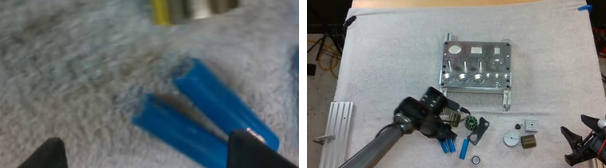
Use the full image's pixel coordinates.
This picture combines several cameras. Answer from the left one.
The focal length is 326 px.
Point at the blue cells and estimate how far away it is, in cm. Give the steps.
Pixel: (218, 99)
Edges: (216, 124), (240, 98)
Size in the image = √((240 − 216)² + (124 − 98)²) = 35 px
Actual size ≈ 1.9 cm
Depth = focal length × actual size ÷ size in the image = 326 × 1.9 ÷ 35 = 17.7 cm
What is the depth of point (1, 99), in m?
0.176
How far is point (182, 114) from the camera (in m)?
0.182
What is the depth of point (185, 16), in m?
0.134
